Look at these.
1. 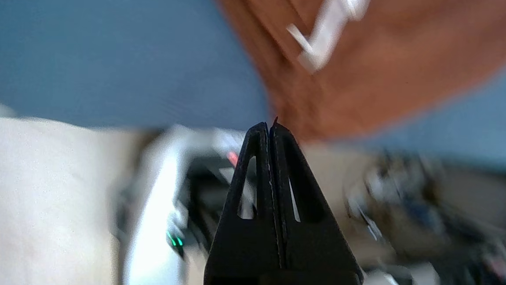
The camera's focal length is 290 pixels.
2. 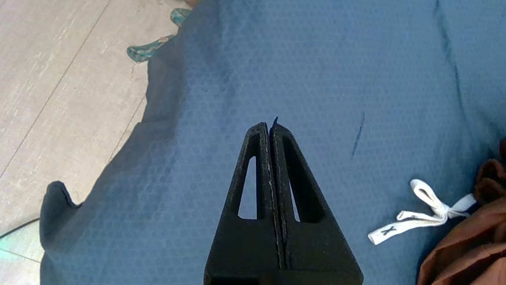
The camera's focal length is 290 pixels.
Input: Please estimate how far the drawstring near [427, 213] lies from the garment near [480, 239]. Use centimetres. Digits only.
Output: 4.8
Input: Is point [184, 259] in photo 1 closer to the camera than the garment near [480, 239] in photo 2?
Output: no
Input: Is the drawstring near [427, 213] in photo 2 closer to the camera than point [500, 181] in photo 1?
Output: yes
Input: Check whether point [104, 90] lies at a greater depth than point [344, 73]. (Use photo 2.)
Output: yes
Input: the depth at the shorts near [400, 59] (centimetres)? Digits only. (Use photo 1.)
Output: 37.5
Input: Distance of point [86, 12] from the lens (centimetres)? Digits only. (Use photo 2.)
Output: 72.5
